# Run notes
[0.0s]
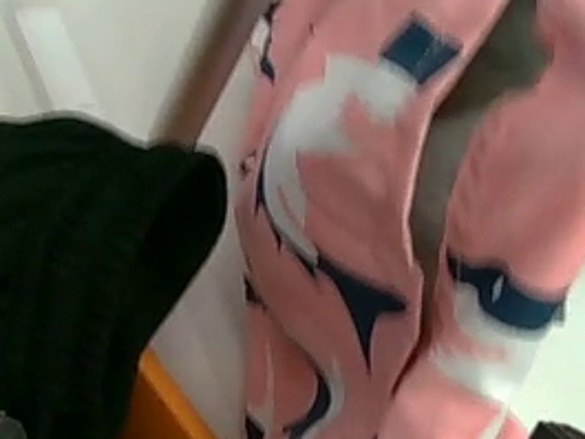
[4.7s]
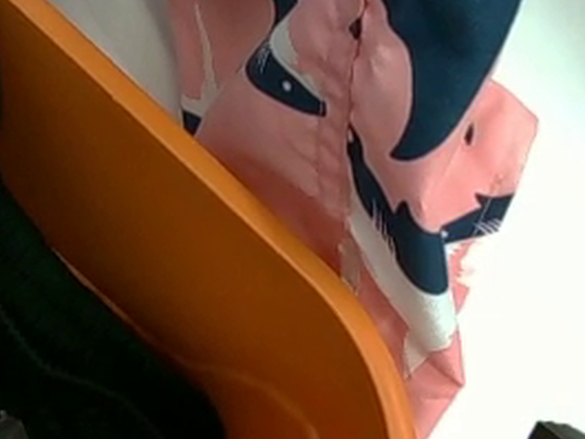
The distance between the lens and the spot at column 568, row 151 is 49.4 cm.
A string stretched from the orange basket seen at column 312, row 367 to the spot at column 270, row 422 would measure 3.8 cm.
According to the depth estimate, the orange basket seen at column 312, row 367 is 24.0 cm from the camera.
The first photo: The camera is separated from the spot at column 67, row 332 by 30.3 cm.
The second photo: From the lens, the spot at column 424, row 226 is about 20.9 cm away.
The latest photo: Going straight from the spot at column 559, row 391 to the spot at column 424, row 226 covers 25.9 cm.
